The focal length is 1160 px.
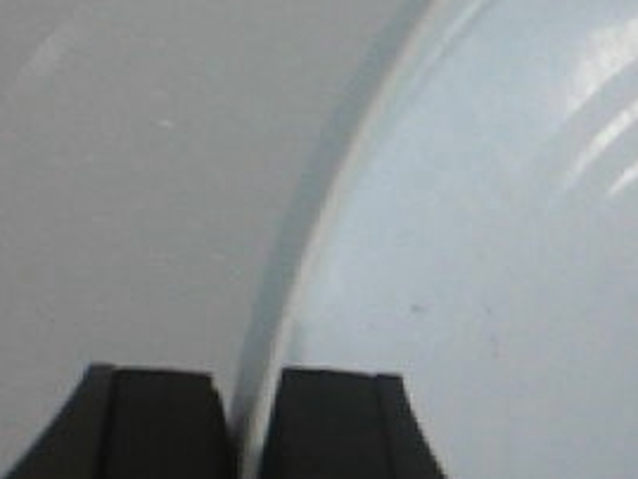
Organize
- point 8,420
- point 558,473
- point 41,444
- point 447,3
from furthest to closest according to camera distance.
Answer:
point 8,420 → point 558,473 → point 447,3 → point 41,444

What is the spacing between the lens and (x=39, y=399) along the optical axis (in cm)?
18.8

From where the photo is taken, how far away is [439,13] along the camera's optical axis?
130 millimetres

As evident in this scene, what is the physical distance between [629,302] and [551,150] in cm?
2.3

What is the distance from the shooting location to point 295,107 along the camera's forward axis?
201 millimetres

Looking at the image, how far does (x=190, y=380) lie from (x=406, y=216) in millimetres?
35

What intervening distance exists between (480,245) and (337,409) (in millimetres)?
38

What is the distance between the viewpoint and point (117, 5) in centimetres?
18.7

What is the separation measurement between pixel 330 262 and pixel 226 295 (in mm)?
72

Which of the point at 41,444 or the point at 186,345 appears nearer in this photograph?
the point at 41,444

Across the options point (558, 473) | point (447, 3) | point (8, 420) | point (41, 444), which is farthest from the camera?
point (8, 420)

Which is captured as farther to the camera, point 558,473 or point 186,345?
point 186,345

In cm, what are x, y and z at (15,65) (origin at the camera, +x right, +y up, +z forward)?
(-4.8, 2.8, 18.1)

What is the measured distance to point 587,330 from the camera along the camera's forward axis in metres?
0.15

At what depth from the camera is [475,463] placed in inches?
5.69

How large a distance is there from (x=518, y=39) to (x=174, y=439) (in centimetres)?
6.4

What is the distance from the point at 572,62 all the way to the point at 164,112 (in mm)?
76

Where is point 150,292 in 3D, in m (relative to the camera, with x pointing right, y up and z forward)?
(-0.028, -0.009, 0.194)

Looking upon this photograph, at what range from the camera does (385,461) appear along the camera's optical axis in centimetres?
10.0

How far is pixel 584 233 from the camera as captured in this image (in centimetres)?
14.5

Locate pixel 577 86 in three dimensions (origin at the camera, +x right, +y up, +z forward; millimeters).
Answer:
(31, 18, 142)

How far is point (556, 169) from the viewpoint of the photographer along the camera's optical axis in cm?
14.2

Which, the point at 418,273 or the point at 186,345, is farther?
the point at 186,345
